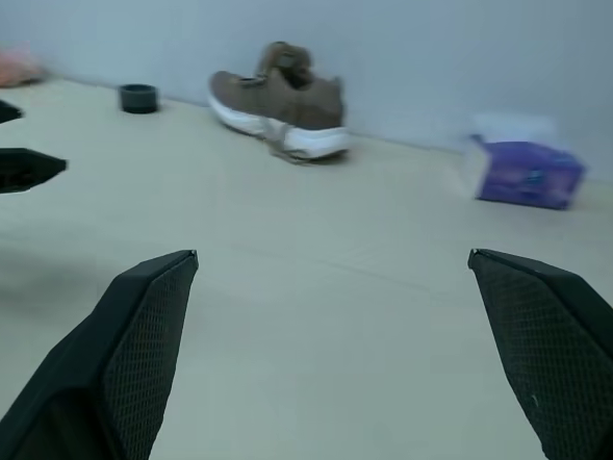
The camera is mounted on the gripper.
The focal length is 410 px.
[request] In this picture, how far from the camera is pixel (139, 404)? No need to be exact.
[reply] Pixel (139, 404) sits 0.07 metres from the camera.
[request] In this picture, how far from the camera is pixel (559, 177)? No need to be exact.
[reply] Pixel (559, 177) sits 0.50 metres from the camera.
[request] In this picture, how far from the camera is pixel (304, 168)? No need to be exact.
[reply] Pixel (304, 168) sits 0.53 metres from the camera.
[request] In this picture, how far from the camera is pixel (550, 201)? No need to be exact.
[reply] Pixel (550, 201) sits 0.52 metres from the camera.
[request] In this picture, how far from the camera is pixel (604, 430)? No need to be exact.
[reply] Pixel (604, 430) sits 0.06 metres from the camera.
